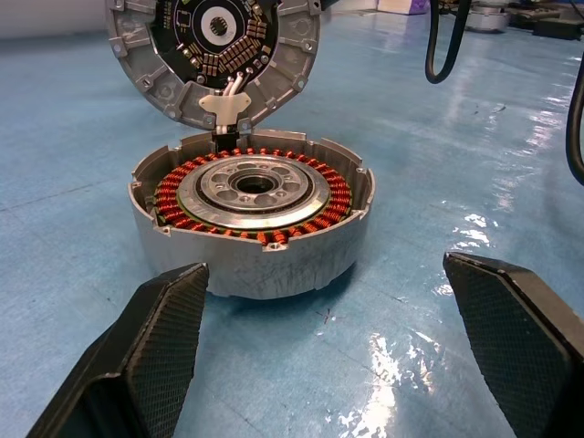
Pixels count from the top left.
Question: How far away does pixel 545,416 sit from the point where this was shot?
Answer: 6.4 centimeters.

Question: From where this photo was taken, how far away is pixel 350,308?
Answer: 12.7 centimeters.

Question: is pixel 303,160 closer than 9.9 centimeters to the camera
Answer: No.

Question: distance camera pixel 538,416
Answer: 6.6 centimeters.

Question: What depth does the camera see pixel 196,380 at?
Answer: 10.1 centimeters.

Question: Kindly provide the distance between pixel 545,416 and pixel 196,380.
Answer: 8.2 centimeters.

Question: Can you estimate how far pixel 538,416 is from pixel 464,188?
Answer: 15.4 centimeters.

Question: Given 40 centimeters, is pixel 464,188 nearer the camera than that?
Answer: Yes.

